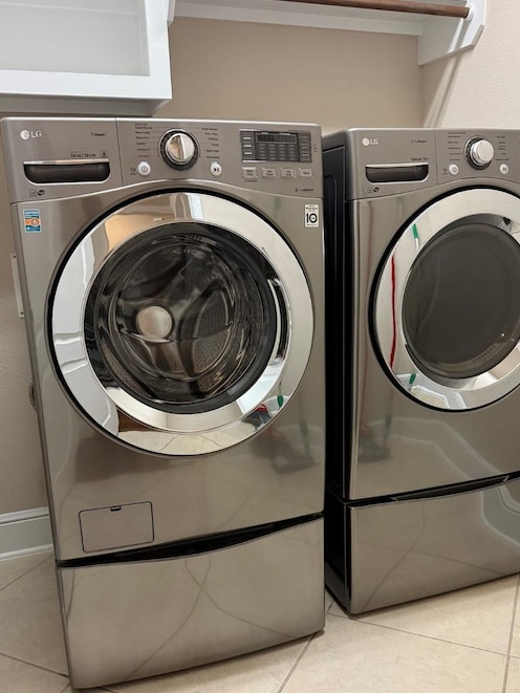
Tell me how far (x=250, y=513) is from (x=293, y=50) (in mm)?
1480

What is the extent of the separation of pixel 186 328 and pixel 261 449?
0.97 ft

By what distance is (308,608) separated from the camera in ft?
4.65

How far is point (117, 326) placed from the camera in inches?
49.1

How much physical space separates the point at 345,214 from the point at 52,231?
600mm

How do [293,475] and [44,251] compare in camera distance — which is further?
[293,475]

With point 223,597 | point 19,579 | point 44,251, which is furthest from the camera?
point 19,579

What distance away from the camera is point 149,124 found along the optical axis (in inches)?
46.1

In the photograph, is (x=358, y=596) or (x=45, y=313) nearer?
(x=45, y=313)

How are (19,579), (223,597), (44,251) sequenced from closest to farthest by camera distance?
(44,251), (223,597), (19,579)

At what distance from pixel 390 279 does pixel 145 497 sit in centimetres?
68

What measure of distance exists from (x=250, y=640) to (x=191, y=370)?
0.62 m

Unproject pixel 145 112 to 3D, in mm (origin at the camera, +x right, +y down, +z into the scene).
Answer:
(-326, -663, 1851)

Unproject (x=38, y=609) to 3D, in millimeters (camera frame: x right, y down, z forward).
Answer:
(-579, 687, 1624)

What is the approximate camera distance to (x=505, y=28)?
5.76ft

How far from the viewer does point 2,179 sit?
179 centimetres

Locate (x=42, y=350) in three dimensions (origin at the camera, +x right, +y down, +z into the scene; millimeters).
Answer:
(-393, 9, 1154)

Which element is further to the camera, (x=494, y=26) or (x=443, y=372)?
(x=494, y=26)

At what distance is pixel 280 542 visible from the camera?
1369mm

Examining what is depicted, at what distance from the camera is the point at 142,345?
4.22 feet

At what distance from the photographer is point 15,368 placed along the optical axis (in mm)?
1850

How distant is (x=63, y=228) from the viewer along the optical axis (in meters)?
1.13

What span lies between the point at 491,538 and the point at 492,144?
0.96 meters
